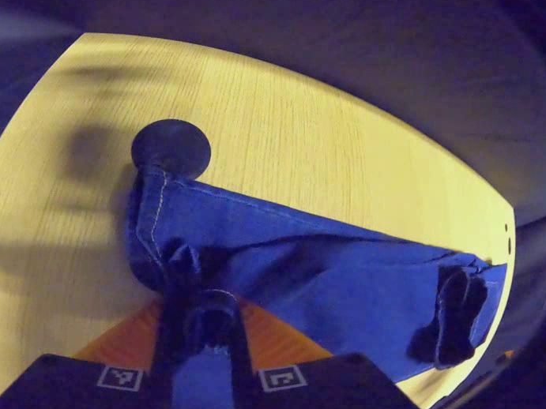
<question>Which has the lower depth value, the surface at column 231, row 66 or the jeans at column 311, row 277?</question>
<answer>jeans at column 311, row 277</answer>
<question>does the camera sit more than 16in from the surface at column 266, row 136</question>
<answer>no</answer>
<question>In this picture, how far from the camera is the surface at column 390, row 286? (Unit: inches) Just the number.</question>
<answer>8.1</answer>
<question>Give the depth of the surface at column 132, row 121 relative to the camera. (Unit: inches) Just the number.</question>
<answer>6.3</answer>
<question>Tell me the distance between the surface at column 390, row 286 and the jeans at column 311, row 277. (Unit: inches) Just the number.</question>
<answer>3.8</answer>
<question>Tell which is farther away: the surface at column 382, row 285 or the surface at column 25, row 343.</question>
<answer>surface at column 382, row 285</answer>
<question>Guess how far the surface at column 109, row 46 is from the lens. (Unit: inches) Just the number.</question>
<answer>6.3</answer>
<question>What distance is there between the surface at column 231, row 66 and the surface at column 266, row 136? (Unit: inches) Just the number.</question>
<answer>3.6</answer>
